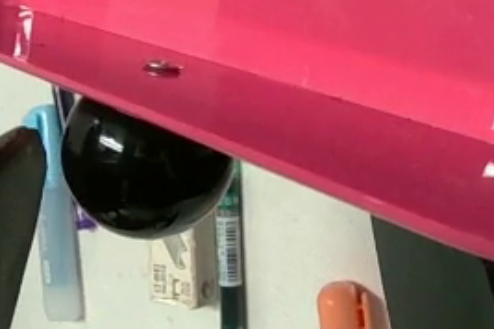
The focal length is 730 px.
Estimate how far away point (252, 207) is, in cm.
31.3
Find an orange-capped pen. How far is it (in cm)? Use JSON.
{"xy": [343, 304], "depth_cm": 26.2}
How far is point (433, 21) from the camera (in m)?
0.116
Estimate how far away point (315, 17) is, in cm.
13.1
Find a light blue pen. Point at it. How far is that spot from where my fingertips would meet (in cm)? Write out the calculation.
Where the fingertips would meet: at (204, 147), depth ≈ 14.9 cm
Light blue pen: at (56, 217), depth ≈ 39.6 cm
Forward = object depth − fingertip depth = 39.6 − 14.9 = 24.7 cm
Right of the fingertips ≈ -9.2 cm
Down from the fingertips ≈ 6.6 cm
Straight-line distance = √(forward² + right² + down²) = √(24.7² + (-9.2)² + 6.6²) = 27.2 cm
